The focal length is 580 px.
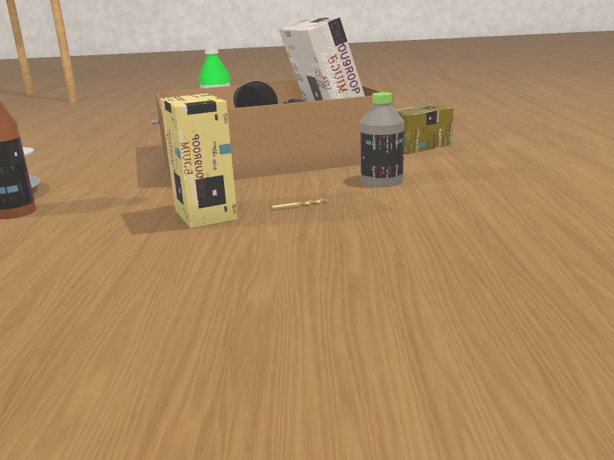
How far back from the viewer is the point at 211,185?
0.777 m

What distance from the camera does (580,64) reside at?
2.336 m

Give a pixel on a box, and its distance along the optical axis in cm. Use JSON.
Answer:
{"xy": [199, 159], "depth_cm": 75.9}

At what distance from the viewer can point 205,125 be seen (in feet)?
2.454

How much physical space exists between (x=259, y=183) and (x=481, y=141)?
1.609 ft

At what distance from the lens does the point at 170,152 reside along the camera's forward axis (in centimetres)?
80.9

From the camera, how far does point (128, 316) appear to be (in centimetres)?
56.6

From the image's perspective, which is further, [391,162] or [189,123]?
[391,162]

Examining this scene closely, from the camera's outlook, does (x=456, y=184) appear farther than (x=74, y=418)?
Yes

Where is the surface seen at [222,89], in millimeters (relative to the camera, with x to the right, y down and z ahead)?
(-177, -297, 1225)

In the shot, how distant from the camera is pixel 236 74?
2.538 metres

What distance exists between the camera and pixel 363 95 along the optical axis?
3.509 ft

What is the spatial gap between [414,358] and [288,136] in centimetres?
59.5

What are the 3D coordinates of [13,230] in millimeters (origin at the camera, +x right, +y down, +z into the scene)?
(-409, 1, 809)

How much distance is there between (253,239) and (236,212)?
0.083m

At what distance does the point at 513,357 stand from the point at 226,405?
234mm

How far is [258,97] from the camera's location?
115.6 centimetres

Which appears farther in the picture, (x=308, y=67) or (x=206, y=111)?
(x=308, y=67)
